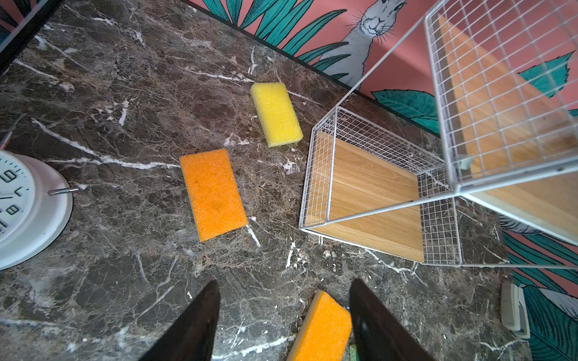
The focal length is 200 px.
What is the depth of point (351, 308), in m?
0.094
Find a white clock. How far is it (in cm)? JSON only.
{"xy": [45, 221], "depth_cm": 21.1}
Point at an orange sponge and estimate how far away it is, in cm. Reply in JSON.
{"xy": [219, 214], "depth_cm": 28.8}
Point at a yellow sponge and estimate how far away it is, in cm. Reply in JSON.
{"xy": [280, 123], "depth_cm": 37.4}
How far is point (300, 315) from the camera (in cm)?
31.0
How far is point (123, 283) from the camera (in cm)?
24.2
